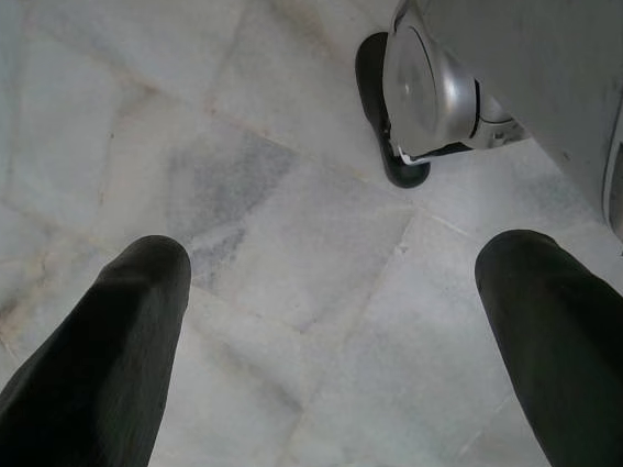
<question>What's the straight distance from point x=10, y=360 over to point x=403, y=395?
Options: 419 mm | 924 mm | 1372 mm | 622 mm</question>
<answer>622 mm</answer>
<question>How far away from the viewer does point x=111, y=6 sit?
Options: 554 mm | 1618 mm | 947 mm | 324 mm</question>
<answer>554 mm</answer>
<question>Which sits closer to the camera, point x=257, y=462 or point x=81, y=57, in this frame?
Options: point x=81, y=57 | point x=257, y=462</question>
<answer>point x=81, y=57</answer>
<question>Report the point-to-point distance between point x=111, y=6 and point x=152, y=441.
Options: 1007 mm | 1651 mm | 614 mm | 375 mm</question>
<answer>614 mm</answer>
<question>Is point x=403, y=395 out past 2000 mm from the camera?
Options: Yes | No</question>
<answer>No</answer>
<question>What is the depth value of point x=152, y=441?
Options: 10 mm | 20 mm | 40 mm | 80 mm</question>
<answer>80 mm</answer>
